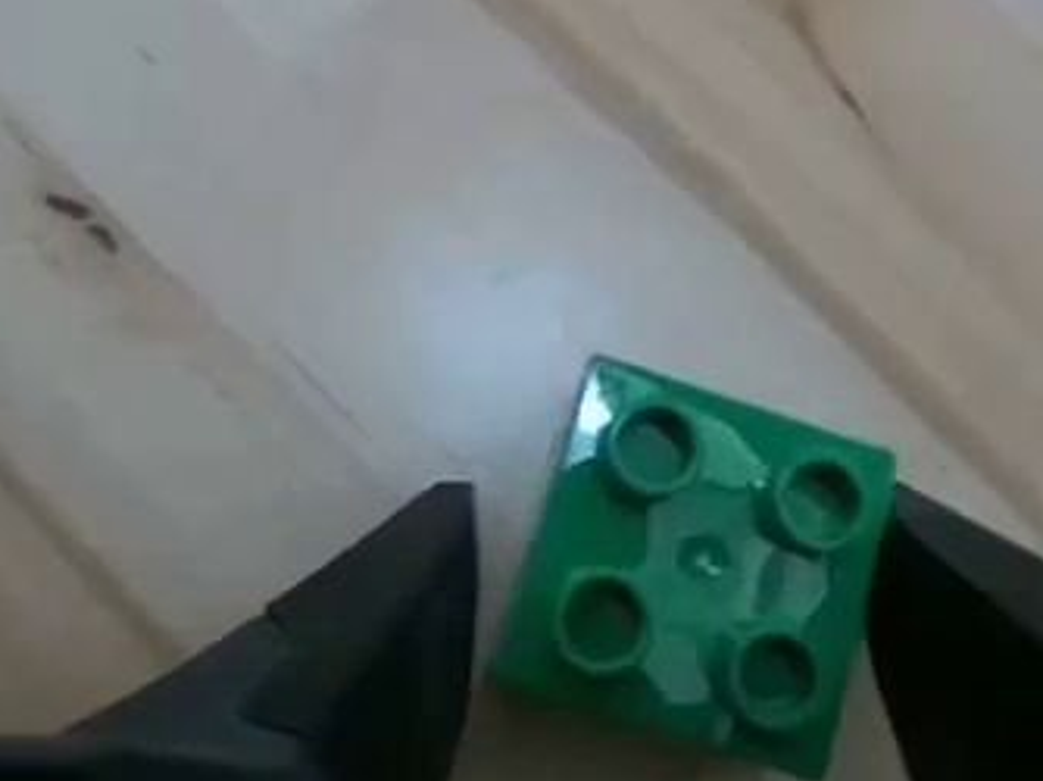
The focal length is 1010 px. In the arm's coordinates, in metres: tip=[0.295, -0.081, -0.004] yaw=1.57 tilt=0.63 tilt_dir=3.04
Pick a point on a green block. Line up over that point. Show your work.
Green block: at (688, 604)
Where the gripper would land: (664, 529)
Error right in the picture ≈ 0.000 m
Error up in the picture ≈ -0.008 m
Picture right, in the arm's axes = (cos(yaw), sin(yaw)) = (cos(1.57), sin(1.57)) = (0.001, 1.000)
Picture up, in the arm's axes = (-sin(yaw), cos(yaw)) = (-1.000, 0.001)
Move = error right × picture right + error up × picture up = 0.000 × (0.001, 1.000) + (-0.008) × (-1.000, 0.001) = (0.008, 0.000) m
New position = tip + move = (0.295, -0.081) + (0.008, 0.000) = (0.303, -0.081) m
Length of the move = √(0.008² + 0.000²) = 0.008 m
Lined up before moving (within 0.02 m)? 0.008 < 0.02, so yes
